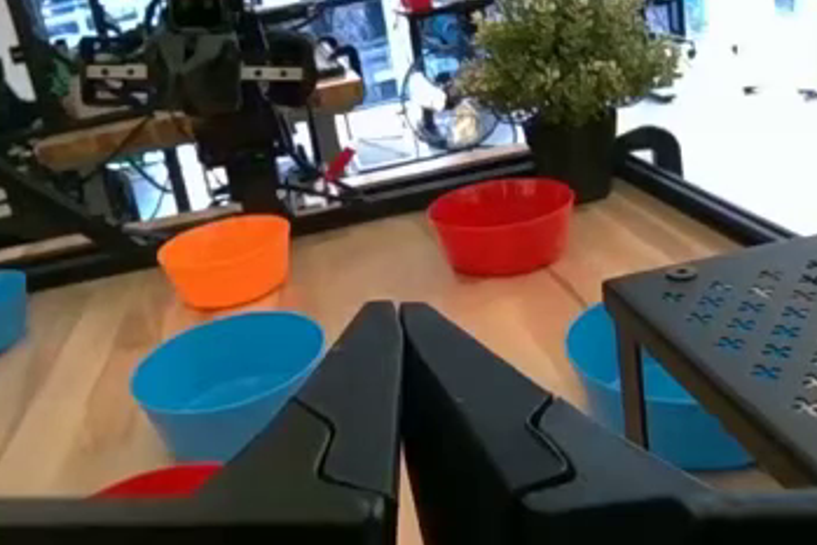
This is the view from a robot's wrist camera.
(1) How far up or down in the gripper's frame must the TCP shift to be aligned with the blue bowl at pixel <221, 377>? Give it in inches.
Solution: down by 8.6 inches
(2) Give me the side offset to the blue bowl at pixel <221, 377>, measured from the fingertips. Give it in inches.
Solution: left by 3.5 inches
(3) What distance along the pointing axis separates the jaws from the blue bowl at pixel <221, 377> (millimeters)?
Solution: 334 millimeters
